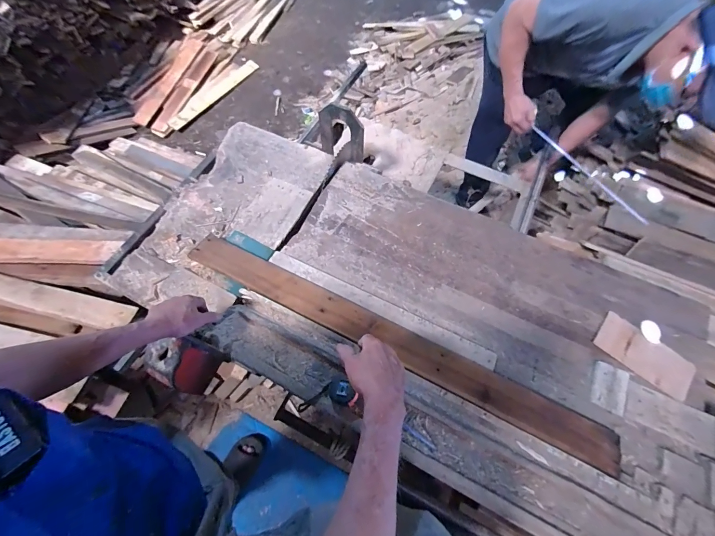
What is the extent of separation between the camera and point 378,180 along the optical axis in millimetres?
1016

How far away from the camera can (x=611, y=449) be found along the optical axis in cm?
65.2

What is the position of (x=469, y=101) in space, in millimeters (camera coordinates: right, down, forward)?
(635, -945, 1799)

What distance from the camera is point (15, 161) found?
5.292 feet

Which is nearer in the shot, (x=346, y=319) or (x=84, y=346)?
(x=84, y=346)

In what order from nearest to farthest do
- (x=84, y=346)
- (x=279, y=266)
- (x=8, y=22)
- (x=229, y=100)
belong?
(x=84, y=346) < (x=279, y=266) < (x=8, y=22) < (x=229, y=100)

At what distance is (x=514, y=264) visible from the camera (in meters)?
0.90

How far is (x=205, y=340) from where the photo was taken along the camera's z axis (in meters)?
0.73

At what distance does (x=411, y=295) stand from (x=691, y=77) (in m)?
0.88

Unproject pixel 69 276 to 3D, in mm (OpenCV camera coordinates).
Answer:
(-920, 28, 1010)

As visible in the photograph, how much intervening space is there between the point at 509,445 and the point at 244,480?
1.00 m

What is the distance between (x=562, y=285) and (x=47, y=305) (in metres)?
1.47

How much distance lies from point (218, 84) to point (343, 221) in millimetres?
2025

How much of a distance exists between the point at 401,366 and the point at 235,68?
2681 millimetres

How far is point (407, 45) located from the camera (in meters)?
2.42

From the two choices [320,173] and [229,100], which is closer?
[320,173]

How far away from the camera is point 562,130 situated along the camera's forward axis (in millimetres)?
1293

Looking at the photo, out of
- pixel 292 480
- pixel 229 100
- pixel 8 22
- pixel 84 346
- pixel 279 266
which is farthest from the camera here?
pixel 229 100

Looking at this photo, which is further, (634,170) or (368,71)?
(368,71)

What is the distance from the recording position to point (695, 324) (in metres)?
0.81

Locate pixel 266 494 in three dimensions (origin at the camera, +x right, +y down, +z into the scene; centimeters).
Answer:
(-33.2, 82.4, 114.9)

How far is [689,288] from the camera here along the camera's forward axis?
102.6 centimetres

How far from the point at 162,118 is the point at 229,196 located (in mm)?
1619
